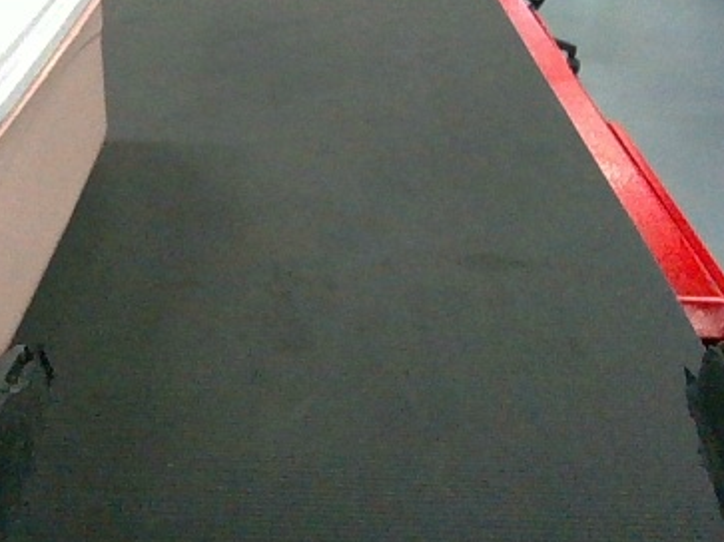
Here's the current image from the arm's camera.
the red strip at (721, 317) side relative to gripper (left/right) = Right
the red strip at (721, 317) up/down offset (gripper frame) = 0.223 m down
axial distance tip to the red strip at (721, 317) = 0.285 m
